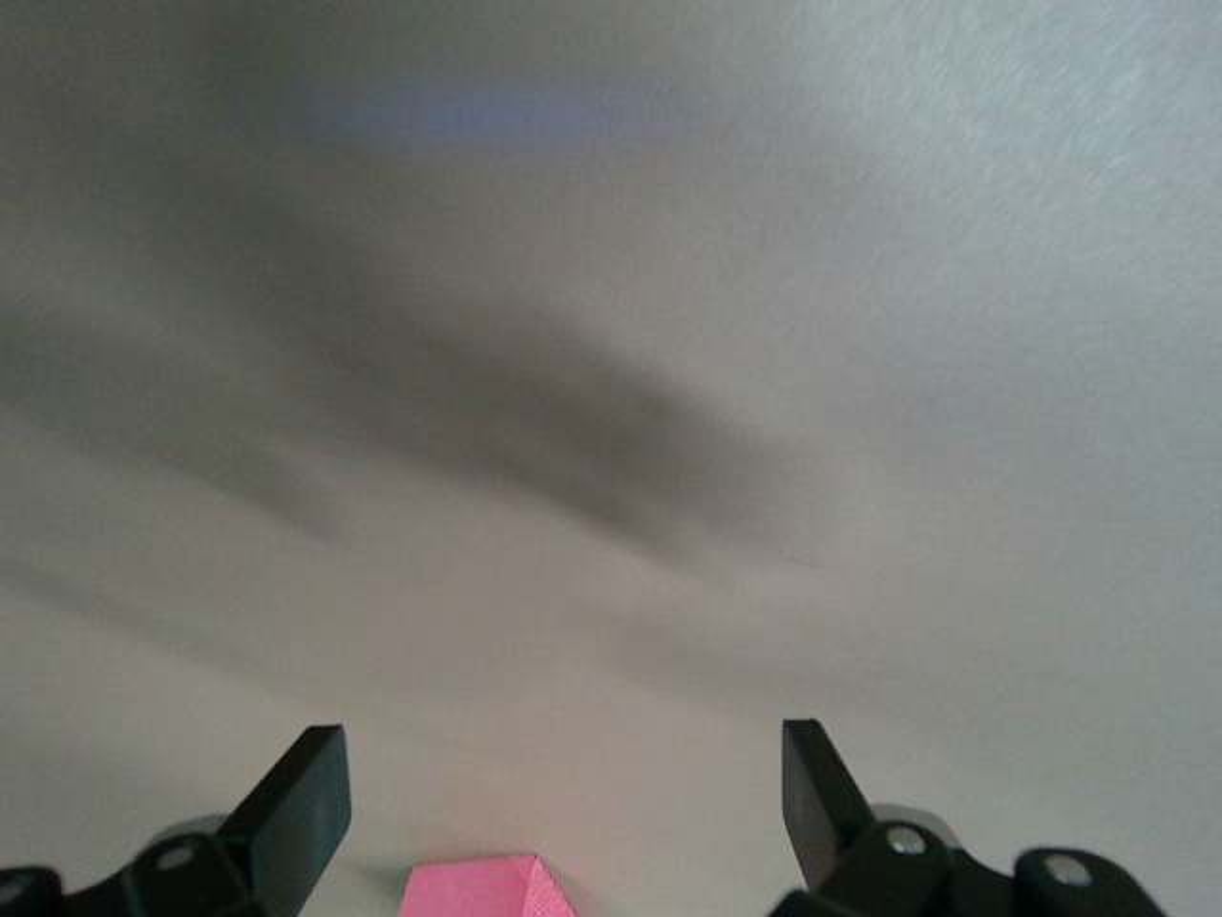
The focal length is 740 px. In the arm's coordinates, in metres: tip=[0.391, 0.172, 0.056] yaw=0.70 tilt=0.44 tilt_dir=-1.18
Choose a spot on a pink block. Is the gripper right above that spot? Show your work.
Pink block: at (503, 887)
Spot straight below the gripper: (605, 562)
Gap right in the image ≈ -0.040 m
Gap up in the image ≈ -0.158 m
Image right, in the arm's axes = (cos(yaw), sin(yaw)) = (cos(0.70), sin(0.70)) = (0.765, 0.644)
Image up, in the arm's axes = (-sin(yaw), cos(yaw)) = (-0.644, 0.765)
Move = gap right · image right + gap up · image up = -0.040 · (0.765, 0.644) + (-0.158) · (-0.644, 0.765) = (0.071, -0.147) m
Target = tip + move = (0.391, 0.172) + (0.071, -0.147) = (0.462, 0.025) m
Distance to move = √(0.071² + (-0.147)²) = 0.163 m
Lined up (within 0.02 m)? 0.163 ≥ 0.02, so no
